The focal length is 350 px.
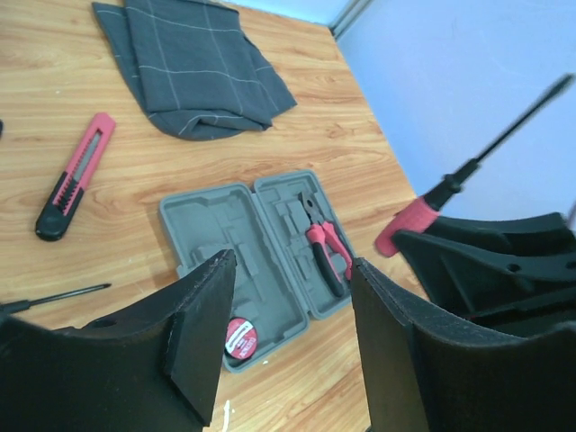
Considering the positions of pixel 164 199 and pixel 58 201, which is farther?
pixel 164 199

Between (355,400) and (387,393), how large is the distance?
0.413m

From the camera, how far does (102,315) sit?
32.3 centimetres

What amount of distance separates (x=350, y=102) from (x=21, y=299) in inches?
25.41

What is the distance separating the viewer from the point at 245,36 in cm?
58.9

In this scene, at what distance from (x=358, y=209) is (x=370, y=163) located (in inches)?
4.99

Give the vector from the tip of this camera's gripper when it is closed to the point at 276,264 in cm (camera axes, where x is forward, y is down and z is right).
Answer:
(28.8, 3.7, -2.0)

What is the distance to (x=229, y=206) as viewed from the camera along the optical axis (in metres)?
0.448

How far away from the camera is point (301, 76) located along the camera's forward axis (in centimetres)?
67.0

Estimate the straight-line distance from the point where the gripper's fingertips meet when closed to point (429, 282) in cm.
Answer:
15.7

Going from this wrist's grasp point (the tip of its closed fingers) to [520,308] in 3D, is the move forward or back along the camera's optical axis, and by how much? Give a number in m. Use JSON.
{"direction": "forward", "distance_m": 0.083}

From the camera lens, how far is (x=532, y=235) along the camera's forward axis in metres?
0.251

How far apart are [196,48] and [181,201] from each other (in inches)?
9.83

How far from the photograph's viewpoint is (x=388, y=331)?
0.287 feet

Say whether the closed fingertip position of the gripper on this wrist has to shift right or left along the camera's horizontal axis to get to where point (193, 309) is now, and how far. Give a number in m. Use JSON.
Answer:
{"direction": "left", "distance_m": 0.025}

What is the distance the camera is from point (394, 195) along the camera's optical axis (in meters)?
0.694

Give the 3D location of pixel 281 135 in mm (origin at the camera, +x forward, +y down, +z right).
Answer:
(568, -135, -20)

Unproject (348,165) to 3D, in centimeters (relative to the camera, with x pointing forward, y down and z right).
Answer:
(64.2, -9.8, 10.0)

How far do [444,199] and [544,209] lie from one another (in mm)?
522

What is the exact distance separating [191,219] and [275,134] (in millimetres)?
222

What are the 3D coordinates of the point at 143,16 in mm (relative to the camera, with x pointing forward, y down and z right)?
(477, -278, -206)

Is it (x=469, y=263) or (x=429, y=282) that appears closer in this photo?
(x=469, y=263)

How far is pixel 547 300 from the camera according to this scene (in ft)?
0.732

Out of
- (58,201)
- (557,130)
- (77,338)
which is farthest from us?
(557,130)

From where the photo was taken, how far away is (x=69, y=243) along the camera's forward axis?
33.1 cm

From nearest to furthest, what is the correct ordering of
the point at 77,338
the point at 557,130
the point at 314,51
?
1. the point at 77,338
2. the point at 557,130
3. the point at 314,51

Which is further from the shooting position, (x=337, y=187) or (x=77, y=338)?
(x=337, y=187)
